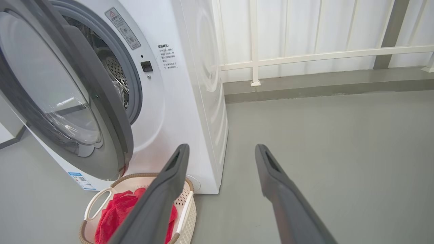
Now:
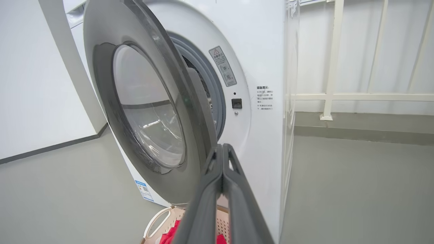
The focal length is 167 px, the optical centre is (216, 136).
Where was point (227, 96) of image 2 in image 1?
[136, 60]
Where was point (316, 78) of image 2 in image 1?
[243, 47]
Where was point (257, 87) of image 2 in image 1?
[159, 46]
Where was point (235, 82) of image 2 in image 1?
[139, 44]
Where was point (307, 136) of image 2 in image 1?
[242, 102]
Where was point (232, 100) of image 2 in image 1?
[141, 63]
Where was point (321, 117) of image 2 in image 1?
[251, 83]
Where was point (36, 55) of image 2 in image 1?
out of view
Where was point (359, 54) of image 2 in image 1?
[276, 21]
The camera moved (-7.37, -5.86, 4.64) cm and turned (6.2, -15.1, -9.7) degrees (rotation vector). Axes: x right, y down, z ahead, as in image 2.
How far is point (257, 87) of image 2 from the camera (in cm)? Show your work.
Match in image 1: (159, 46)
Lens distortion: small
With the camera's turn undone = (159, 46) rotated by (-6.2, 15.1, 9.7) degrees = (219, 67)
Shift in x = 219 - 257 = -38 px
Pixels from centre = 219 - 216 = 3 px
Depth = (focal length × move right - pixels from centre × move ahead) / shift = (167 × (-7.37) - 3 × 4.64) / (-38) = (-1230.79 - 13.92) / (-38) = -1244.71 / (-38) = 32.8 cm
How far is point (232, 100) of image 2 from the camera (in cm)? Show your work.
Match in image 1: (141, 63)
Lens distortion: small
With the camera's turn undone = (141, 63) rotated by (-6.2, 15.1, 9.7) degrees = (201, 81)
Shift in x = 201 - 232 = -31 px
Pixels from centre = 201 - 216 = -15 px
Depth = (focal length × move right - pixels from centre × move ahead) / shift = (167 × (-7.37) - (-15) × 4.64) / (-31) = (-1230.79 - (-69.6)) / (-31) = -1161.19 / (-31) = 37.5 cm
